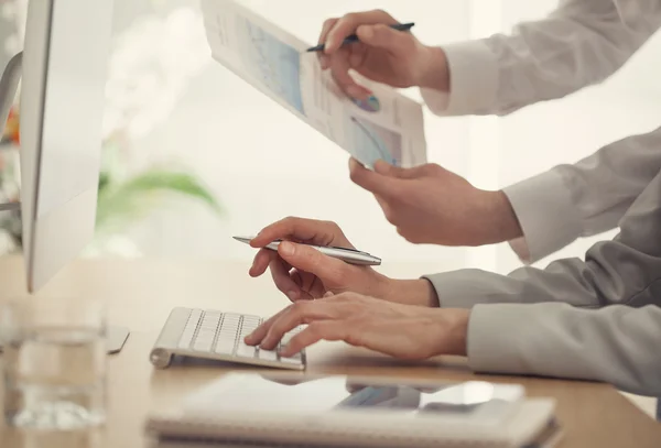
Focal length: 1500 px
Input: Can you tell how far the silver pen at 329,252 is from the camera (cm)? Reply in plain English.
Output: The camera sees the silver pen at 329,252 at a depth of 138 centimetres.
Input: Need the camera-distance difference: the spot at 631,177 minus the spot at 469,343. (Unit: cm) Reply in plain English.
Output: The spot at 631,177 is more remote from the camera than the spot at 469,343 by 35 centimetres.
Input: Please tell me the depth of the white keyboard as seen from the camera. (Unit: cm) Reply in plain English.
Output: The camera sees the white keyboard at a depth of 126 centimetres.
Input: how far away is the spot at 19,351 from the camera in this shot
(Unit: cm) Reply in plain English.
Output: The camera sees the spot at 19,351 at a depth of 104 centimetres.
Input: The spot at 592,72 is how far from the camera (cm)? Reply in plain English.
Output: Measured from the camera, the spot at 592,72 is 180 centimetres away.
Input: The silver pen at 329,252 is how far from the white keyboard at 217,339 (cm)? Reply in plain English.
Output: From the white keyboard at 217,339 to the silver pen at 329,252 it is 16 centimetres.
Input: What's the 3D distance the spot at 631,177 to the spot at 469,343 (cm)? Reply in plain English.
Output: The Euclidean distance from the spot at 631,177 to the spot at 469,343 measures 43 centimetres.
